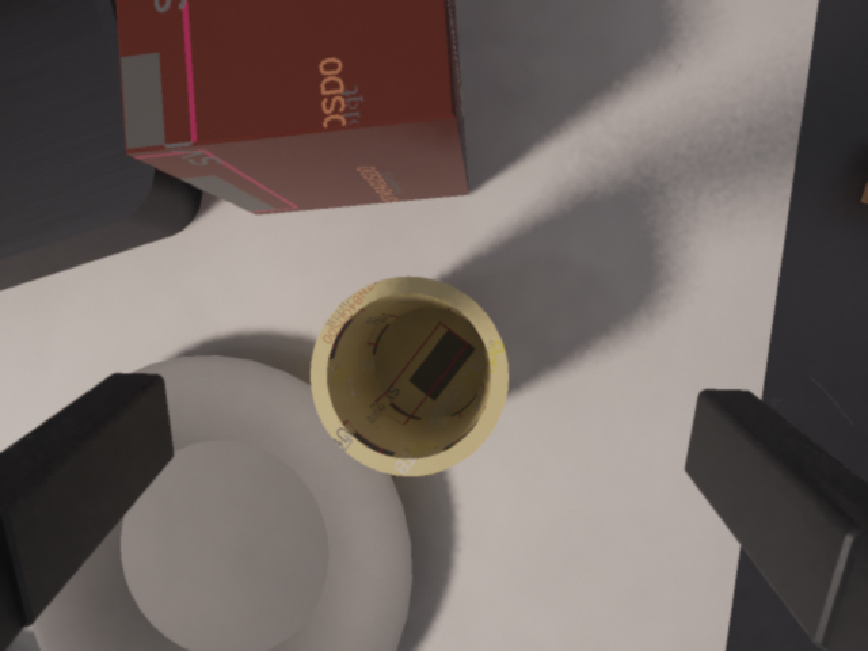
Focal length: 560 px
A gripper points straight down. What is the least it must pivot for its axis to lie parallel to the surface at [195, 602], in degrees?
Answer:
about 90 degrees
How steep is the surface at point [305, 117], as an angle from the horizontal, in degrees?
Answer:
about 0 degrees
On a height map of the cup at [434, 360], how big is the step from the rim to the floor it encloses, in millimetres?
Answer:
about 52 mm
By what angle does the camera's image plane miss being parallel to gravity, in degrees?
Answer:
about 84 degrees
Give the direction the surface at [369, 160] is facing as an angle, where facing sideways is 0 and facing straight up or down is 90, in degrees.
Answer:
about 0 degrees
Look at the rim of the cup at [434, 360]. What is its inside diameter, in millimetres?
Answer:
about 42 mm
